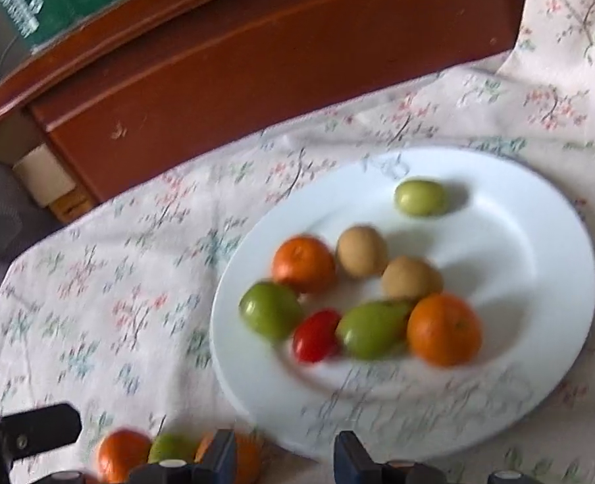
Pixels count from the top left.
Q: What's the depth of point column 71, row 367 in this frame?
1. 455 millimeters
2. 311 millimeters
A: 2. 311 millimeters
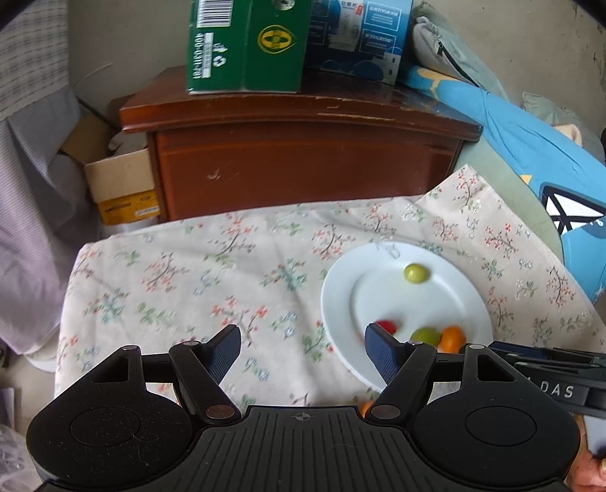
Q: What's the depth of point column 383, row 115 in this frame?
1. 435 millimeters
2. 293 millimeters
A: 2. 293 millimeters
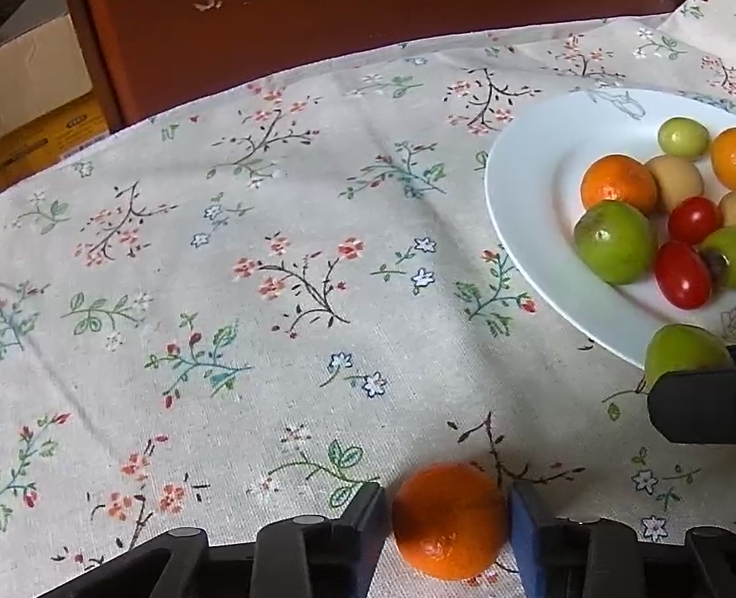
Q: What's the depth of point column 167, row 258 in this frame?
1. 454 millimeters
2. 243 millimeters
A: 2. 243 millimeters
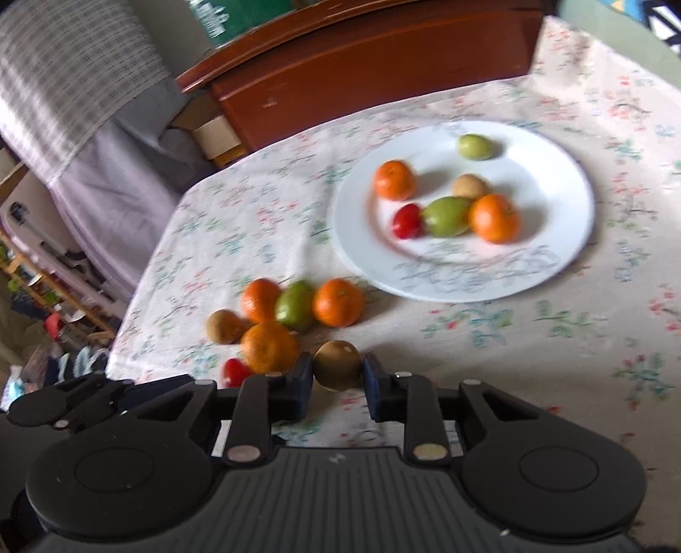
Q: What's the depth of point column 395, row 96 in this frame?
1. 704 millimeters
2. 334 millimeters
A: 2. 334 millimeters
